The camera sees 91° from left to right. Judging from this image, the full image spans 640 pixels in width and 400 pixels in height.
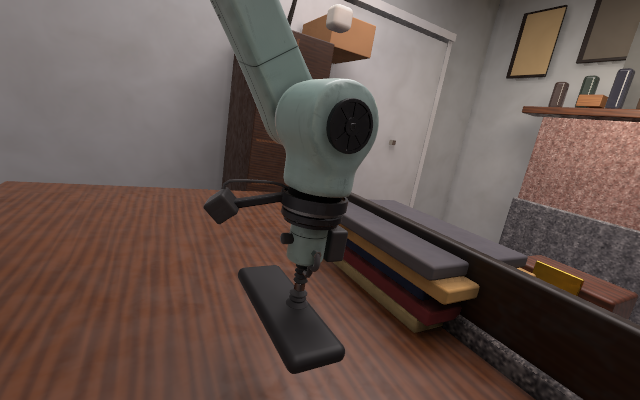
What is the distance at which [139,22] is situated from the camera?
2072mm

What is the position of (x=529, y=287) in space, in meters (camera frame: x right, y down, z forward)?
(0.320, 0.133, 0.479)

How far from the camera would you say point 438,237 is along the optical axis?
0.63 m

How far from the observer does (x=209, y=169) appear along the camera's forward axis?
254.9 centimetres

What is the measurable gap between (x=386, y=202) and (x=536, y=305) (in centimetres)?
53.2

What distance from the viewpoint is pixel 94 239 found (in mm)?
716

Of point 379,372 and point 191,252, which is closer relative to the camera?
point 379,372

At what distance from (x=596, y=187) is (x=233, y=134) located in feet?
8.99

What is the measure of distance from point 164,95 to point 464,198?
11.160 ft

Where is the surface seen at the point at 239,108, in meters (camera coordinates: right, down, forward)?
(-0.570, -0.648, 2.224)

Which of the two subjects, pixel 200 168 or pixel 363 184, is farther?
pixel 363 184

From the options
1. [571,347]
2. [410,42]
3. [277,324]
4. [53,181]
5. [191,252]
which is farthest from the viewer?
[410,42]

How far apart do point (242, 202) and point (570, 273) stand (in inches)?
34.25

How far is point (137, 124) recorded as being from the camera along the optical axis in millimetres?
2226

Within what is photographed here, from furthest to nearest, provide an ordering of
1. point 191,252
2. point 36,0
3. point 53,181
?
1. point 53,181
2. point 36,0
3. point 191,252

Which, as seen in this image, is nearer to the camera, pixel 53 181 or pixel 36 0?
pixel 36 0

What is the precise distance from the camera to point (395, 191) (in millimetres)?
3494

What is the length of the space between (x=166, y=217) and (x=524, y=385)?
2.992ft

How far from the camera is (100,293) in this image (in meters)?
0.53

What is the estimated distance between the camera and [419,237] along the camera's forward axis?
66.8 centimetres

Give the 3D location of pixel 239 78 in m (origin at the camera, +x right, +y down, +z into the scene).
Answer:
(-0.576, -0.869, 2.245)

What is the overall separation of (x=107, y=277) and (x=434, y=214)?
12.920 ft

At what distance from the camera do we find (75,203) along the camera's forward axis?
0.91 m
